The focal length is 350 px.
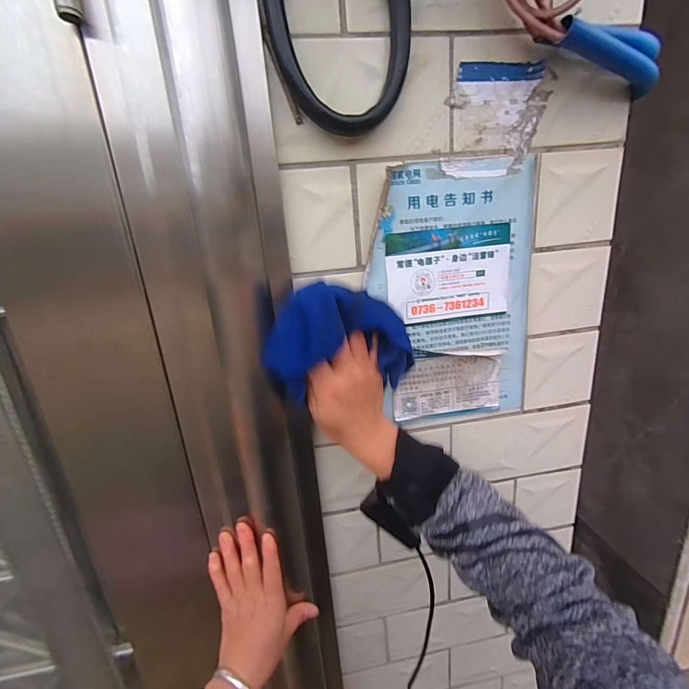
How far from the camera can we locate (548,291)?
43.0 centimetres

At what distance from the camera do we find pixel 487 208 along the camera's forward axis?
15.19 inches

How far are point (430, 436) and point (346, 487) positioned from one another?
0.128 m

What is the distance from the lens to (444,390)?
44.4 cm

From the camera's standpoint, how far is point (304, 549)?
44.7cm

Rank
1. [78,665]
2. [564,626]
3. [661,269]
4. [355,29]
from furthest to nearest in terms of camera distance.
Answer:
[661,269], [78,665], [355,29], [564,626]

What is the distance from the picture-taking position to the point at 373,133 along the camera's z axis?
34.8cm

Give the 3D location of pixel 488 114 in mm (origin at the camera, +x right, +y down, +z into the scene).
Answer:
(145, -233, 358)

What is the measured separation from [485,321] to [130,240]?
385 millimetres

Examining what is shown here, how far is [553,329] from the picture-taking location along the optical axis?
446 mm

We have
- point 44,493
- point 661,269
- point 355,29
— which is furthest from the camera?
point 661,269

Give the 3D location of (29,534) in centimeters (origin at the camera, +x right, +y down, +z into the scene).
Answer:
(-37.2, 22.4, 42.0)

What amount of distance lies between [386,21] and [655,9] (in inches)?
55.73

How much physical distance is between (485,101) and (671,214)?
3.826ft

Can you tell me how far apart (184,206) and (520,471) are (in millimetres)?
528

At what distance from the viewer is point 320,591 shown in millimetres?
477

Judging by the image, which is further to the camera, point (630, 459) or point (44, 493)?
point (630, 459)

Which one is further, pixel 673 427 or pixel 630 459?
pixel 630 459

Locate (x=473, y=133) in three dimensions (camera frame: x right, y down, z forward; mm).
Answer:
(132, -215, 362)

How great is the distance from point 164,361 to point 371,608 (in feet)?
1.530

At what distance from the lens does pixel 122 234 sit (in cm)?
32.3

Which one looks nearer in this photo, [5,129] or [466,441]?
[5,129]

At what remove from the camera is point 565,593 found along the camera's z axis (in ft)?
0.954
